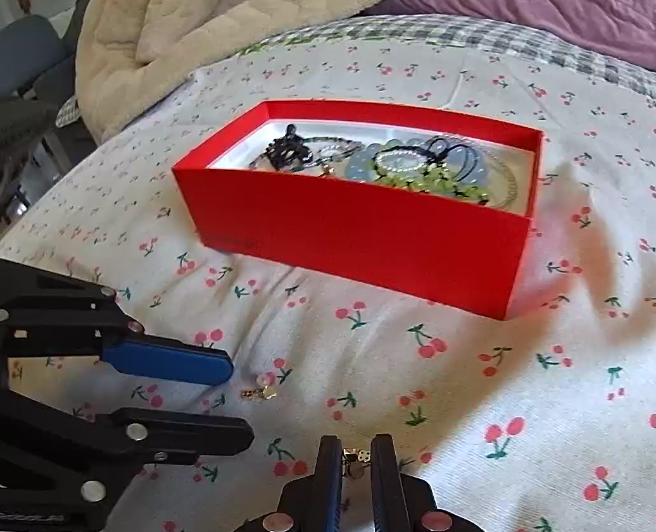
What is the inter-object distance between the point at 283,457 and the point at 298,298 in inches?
3.04

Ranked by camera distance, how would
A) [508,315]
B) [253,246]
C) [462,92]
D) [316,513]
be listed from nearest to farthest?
[316,513], [508,315], [253,246], [462,92]

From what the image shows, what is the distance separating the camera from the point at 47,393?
170 mm

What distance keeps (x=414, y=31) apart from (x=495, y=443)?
0.458 meters

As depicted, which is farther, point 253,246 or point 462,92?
point 462,92

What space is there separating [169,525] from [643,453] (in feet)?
0.613

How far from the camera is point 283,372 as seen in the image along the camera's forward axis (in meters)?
0.161

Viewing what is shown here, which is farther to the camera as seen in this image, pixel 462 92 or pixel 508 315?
pixel 462 92

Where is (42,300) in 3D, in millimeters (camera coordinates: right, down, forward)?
(-121, 7, 133)

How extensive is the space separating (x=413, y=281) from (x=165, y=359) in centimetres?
11.3

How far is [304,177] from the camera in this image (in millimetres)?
161

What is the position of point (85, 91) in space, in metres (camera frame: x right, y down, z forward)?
(-0.542, -0.426, 0.700)

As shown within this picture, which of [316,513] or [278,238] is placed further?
[278,238]

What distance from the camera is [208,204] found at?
203 millimetres

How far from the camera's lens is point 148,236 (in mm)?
249

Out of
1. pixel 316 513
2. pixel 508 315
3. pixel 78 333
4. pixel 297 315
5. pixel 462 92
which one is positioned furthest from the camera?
pixel 462 92

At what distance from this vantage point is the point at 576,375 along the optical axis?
113 mm

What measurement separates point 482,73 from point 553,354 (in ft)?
1.027

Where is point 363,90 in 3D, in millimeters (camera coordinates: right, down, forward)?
(33, -182, 371)

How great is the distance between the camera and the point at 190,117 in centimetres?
39.8

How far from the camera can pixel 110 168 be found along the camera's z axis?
0.406m

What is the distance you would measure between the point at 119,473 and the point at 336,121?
0.713 feet

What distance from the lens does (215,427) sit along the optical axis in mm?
128
